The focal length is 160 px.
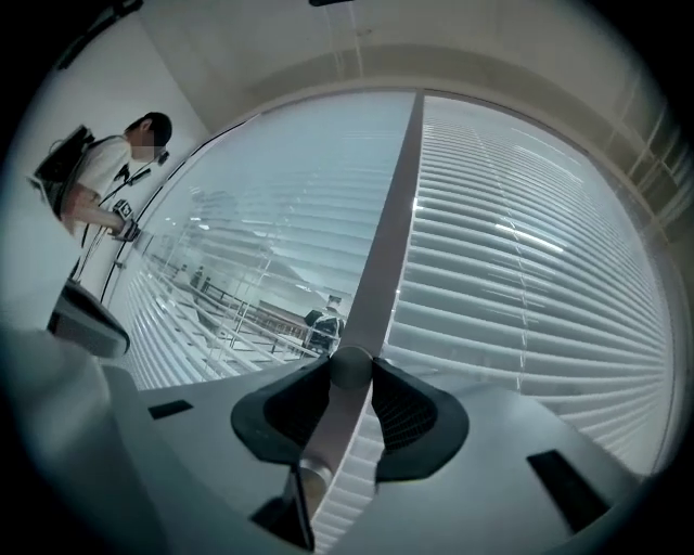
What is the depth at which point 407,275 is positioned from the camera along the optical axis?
149 mm

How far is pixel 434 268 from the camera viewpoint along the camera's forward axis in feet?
0.49

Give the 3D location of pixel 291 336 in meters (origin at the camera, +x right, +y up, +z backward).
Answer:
(-0.059, -0.065, -0.161)

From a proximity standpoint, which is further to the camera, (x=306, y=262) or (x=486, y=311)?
(x=306, y=262)

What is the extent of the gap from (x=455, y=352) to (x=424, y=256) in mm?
94

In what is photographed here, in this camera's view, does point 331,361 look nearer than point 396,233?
Yes

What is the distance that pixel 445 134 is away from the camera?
0.822 ft

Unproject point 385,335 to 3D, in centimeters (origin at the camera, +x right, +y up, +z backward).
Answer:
(3.0, -4.8, -12.3)

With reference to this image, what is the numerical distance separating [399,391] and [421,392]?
18 mm

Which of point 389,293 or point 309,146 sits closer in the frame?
point 389,293

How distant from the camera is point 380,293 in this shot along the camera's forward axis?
0.454ft

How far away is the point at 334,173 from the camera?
0.26 metres

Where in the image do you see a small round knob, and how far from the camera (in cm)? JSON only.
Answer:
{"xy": [349, 368], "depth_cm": 10.8}

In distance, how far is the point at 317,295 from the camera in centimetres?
17.5

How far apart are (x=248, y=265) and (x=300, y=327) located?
12.6 centimetres

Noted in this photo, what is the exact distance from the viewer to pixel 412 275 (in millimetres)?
148

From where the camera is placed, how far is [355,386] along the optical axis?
0.10m
